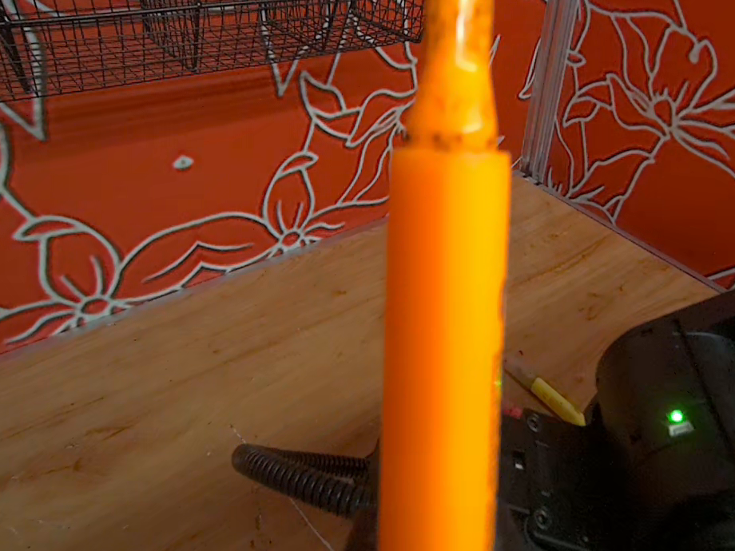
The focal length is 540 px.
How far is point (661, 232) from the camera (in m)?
0.821
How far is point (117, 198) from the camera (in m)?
0.558
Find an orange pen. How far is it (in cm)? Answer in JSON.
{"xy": [442, 346], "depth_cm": 6.1}
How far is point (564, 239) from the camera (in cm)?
75.8
